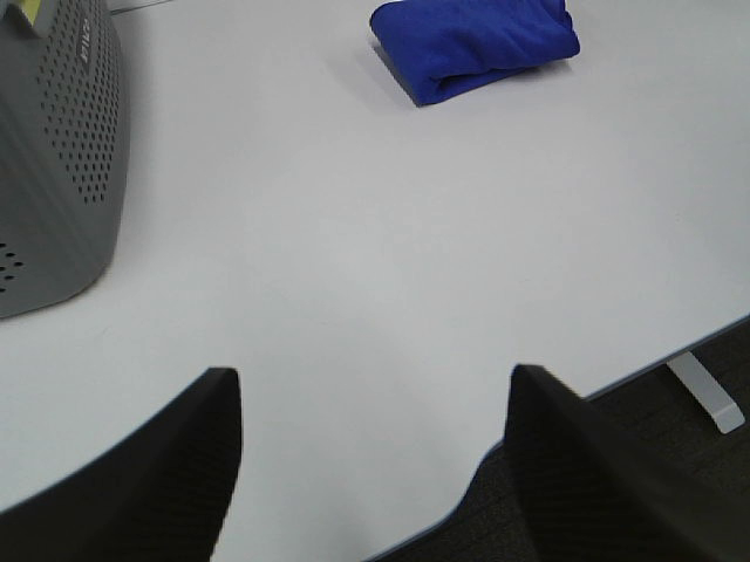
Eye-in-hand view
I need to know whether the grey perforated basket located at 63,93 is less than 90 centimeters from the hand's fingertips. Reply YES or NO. YES
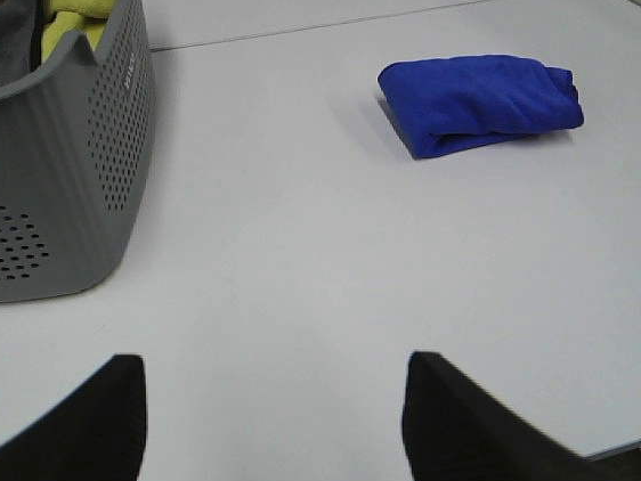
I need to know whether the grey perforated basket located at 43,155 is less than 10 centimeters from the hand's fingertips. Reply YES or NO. NO
